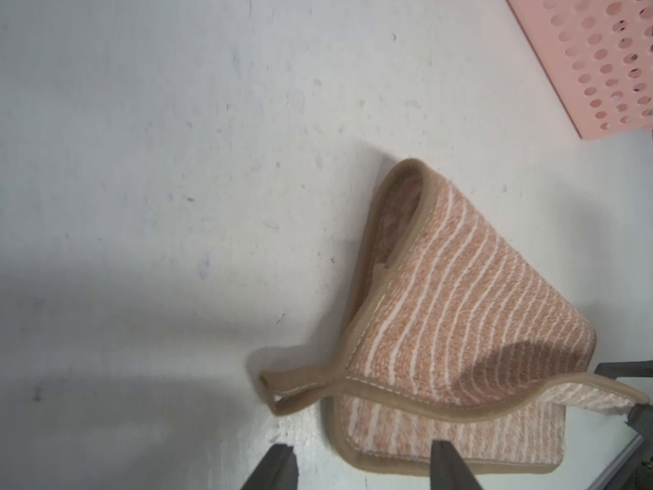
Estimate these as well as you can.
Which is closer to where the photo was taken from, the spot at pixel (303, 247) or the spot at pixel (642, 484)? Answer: the spot at pixel (303, 247)
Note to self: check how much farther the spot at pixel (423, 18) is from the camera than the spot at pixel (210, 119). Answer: 3.2 in
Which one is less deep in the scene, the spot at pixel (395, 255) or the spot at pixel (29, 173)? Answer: the spot at pixel (29, 173)
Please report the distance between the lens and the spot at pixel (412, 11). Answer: 7.4 in
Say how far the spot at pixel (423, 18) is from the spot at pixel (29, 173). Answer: 8.1 in
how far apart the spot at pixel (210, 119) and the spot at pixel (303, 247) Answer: 2.2 in
